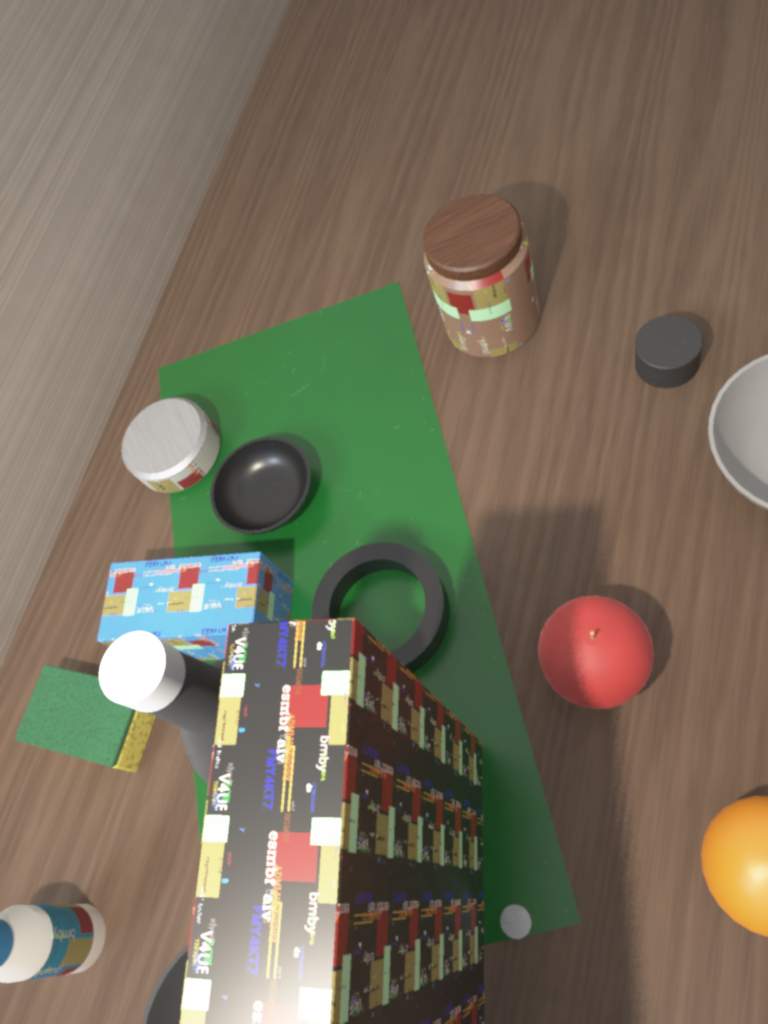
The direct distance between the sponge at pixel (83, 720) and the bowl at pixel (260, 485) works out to 239 millimeters.
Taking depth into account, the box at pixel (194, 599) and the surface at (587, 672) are 290 millimeters apart.
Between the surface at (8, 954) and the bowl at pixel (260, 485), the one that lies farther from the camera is the bowl at pixel (260, 485).
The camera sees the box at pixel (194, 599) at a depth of 609 millimeters.
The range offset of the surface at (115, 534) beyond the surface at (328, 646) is 431 millimeters.
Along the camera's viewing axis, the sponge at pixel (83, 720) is 631 millimeters out.
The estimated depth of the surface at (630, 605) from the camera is 590 millimeters.
